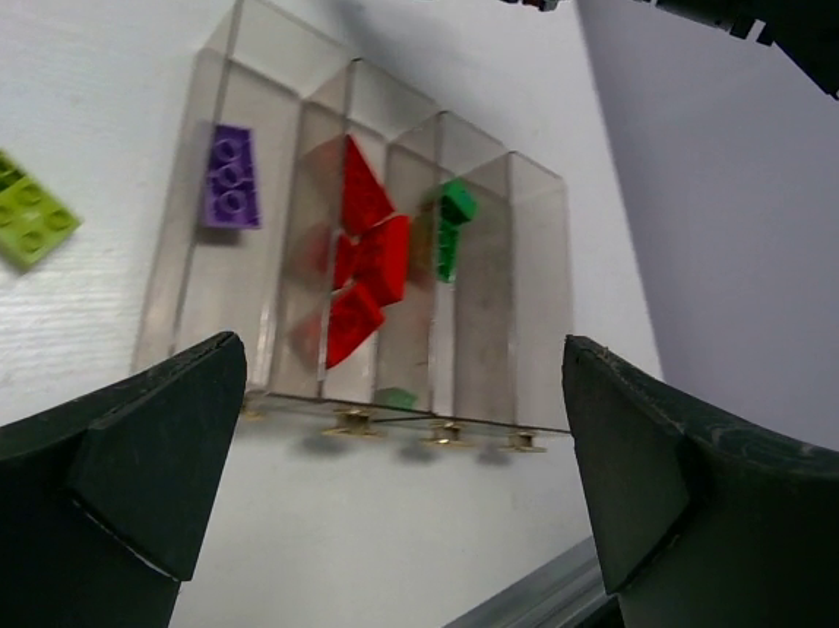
Q1. A cursor meant for the purple lego seen at (x=230, y=183) was placed on the yellow-green lego seen at (x=18, y=218) by mistake. Which direction, as seen in this photo, corrects it: right or left? Return JSON.
A1. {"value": "right"}

Q2. Approaching the yellow-green lego seen at (x=18, y=218) to sweep it over to the purple lego seen at (x=230, y=183): come at it from the left or right, in camera terms? Return JSON.
A2. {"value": "left"}

